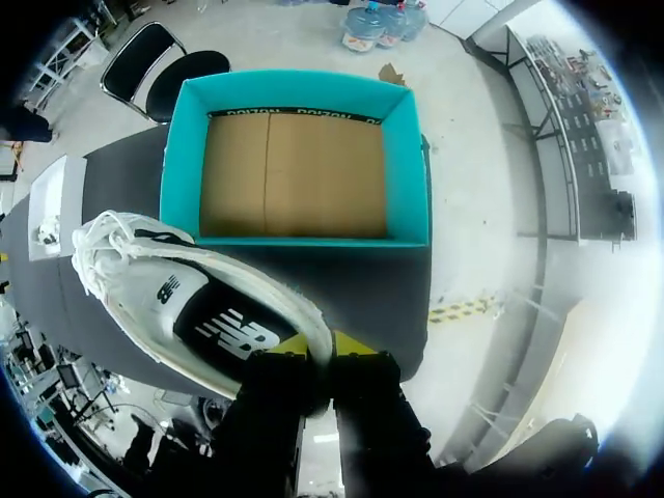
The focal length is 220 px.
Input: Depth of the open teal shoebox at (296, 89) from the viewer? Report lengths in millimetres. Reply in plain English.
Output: That's 314 mm.
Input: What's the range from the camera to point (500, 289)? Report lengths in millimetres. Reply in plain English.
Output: 1510 mm.
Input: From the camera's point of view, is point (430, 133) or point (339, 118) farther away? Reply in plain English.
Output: It would be point (430, 133).
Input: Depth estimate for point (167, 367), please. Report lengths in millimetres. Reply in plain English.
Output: 408 mm, roughly.
